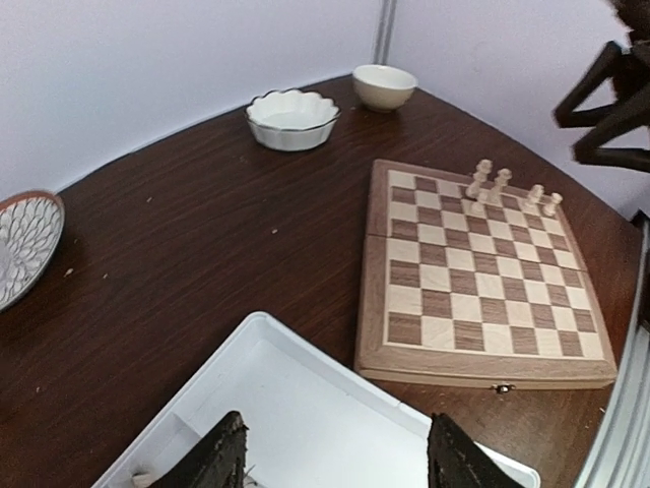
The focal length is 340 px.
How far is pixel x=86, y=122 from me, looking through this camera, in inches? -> 15.5 inches.
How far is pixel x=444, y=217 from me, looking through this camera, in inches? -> 15.0 inches.
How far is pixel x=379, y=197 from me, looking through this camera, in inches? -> 15.4 inches.
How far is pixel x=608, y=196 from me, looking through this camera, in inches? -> 21.1 inches.
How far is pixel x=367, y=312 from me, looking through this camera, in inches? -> 11.6 inches.
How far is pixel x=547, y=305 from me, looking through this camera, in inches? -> 12.4 inches.
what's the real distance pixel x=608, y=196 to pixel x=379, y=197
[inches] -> 20.9 inches.
